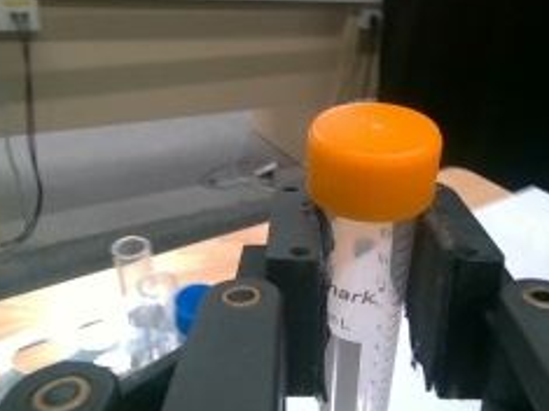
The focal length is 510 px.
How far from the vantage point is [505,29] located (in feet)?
4.061

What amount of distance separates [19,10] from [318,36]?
90.1 cm

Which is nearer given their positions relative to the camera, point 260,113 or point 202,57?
point 202,57

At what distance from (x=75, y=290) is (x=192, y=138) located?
6.416 ft

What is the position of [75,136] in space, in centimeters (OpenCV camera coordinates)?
(-83.6, -29.1, 220.4)

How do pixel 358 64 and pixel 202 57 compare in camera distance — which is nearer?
pixel 202 57

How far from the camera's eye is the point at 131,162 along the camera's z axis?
80.51 inches

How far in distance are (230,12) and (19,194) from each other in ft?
2.786

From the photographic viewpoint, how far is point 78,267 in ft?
4.768

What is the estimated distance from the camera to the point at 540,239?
46.4 centimetres

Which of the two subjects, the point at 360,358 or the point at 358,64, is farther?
the point at 358,64

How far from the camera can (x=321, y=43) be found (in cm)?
174.0

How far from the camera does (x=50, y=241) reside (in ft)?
5.067

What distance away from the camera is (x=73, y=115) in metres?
1.443

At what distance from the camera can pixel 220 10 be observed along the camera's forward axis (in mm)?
1505

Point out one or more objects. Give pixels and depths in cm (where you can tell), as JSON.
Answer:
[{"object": "orange cap", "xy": [372, 183], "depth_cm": 8.4}, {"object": "clear uncapped tube", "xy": [131, 272]}, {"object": "blue-capped tube", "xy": [190, 307]}]

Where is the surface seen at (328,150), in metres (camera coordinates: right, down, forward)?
(0.009, -0.009, 0.085)

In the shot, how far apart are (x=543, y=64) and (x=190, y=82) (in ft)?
3.232
